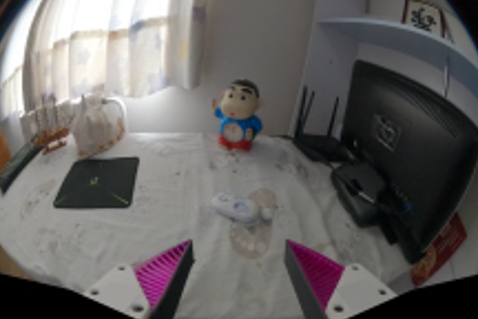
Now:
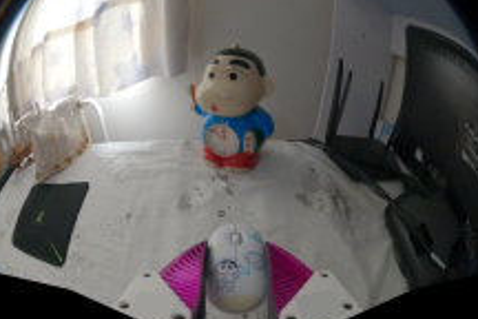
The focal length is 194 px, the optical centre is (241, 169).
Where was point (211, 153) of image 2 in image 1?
[224, 140]
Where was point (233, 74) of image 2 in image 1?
[243, 96]
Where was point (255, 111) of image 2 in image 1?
[253, 117]
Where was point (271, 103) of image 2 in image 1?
[257, 110]
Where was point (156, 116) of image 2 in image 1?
[170, 116]
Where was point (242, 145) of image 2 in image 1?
[245, 135]
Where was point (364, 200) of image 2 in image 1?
[318, 170]
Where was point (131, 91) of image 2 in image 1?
[152, 95]
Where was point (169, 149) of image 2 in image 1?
[193, 138]
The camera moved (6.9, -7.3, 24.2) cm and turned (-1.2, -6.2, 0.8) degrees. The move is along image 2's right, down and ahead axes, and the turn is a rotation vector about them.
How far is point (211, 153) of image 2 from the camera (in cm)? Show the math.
Match in image 1: (224, 140)
Lens distortion: small
Corrected for the turn = (224, 140) rotated by (1.2, 6.2, -0.8) degrees = (245, 136)
Disparity in x = 245 - 211 = 34 px
Pixels from centre = 245 - 241 = 4 px
Depth = (focal length * move right - pixels from centre * move ahead) / disparity = (194 * 6.9 - 4 * 24.2) / 34 = (1338.6 - 96.8) / 34 = 1241.8 / 34 = 36.5 cm
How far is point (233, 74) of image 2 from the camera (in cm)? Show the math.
Match in image 1: (243, 96)
Lens distortion: too large to triangulate
Depth by eye: about 26.0 cm
